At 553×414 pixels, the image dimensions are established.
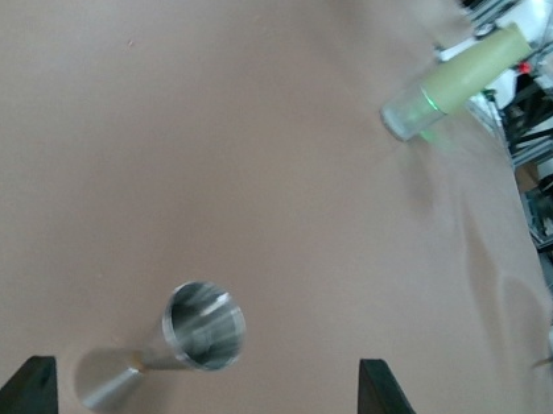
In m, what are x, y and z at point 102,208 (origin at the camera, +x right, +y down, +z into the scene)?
(-0.136, 0.001, 0.392)

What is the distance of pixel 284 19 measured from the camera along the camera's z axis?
775 mm

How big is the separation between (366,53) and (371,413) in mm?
891

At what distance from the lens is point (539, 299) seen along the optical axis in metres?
0.935

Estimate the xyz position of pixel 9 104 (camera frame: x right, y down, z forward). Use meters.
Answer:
(-0.205, -0.078, 0.374)

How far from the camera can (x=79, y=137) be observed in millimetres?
407

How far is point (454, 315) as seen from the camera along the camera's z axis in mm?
702

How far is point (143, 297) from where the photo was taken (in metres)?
0.383

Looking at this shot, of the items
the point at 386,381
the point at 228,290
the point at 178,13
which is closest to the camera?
the point at 386,381

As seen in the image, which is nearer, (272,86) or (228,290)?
(228,290)

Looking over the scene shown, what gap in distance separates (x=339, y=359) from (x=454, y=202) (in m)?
0.482

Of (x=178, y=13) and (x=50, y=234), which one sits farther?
(x=178, y=13)

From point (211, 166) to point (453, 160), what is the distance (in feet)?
2.073

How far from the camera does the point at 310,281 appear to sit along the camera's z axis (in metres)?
0.529

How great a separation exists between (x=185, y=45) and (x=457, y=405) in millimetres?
513

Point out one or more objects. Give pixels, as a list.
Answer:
- jigger (186, 334)

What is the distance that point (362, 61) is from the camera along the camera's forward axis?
91.2cm

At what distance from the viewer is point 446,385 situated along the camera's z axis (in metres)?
0.611
